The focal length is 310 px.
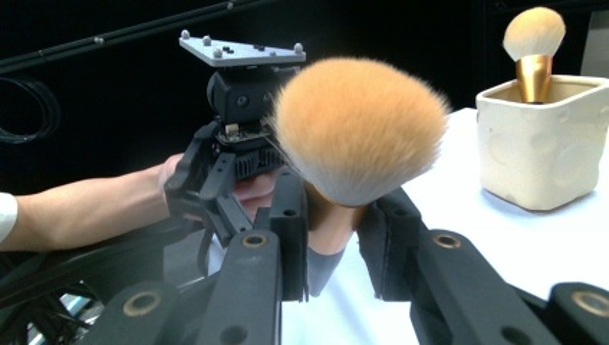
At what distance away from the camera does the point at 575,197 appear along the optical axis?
0.957 ft

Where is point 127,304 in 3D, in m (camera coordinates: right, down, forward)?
(-0.031, 0.024, 0.055)

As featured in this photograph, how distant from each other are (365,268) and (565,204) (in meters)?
0.202

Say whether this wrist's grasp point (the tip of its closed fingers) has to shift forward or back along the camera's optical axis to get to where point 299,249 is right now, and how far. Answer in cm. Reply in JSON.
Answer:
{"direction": "back", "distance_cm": 3.7}

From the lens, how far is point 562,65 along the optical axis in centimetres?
105.4

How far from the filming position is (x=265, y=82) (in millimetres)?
214

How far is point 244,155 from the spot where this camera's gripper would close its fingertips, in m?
0.116

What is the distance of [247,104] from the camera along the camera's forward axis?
0.216m

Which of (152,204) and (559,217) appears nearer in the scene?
(559,217)

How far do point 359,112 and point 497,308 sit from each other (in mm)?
41

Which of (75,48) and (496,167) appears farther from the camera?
(75,48)

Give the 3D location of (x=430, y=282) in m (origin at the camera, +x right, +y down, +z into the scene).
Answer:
(0.026, 0.023, 0.064)

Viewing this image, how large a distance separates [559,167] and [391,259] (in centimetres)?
28.3

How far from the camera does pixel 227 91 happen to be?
20.2 cm

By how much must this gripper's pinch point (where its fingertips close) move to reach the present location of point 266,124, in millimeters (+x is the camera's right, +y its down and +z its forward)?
(-37, -42, 122)

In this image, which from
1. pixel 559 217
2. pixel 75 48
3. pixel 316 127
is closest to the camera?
pixel 316 127

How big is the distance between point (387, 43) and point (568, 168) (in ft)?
2.394

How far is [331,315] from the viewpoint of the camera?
0.833 ft

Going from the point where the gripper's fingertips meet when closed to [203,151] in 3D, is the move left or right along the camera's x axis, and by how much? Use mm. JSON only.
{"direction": "left", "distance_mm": 75}

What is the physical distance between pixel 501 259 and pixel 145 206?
0.351 metres

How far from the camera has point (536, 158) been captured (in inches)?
10.64

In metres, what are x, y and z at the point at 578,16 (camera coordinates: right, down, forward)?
(0.894, -0.505, 1.012)

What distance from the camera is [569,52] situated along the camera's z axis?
1.048 m

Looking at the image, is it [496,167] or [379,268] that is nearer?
[379,268]

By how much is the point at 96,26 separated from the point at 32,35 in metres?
0.131

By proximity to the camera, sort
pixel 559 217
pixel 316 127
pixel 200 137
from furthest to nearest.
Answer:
pixel 559 217 → pixel 200 137 → pixel 316 127

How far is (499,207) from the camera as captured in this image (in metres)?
0.318
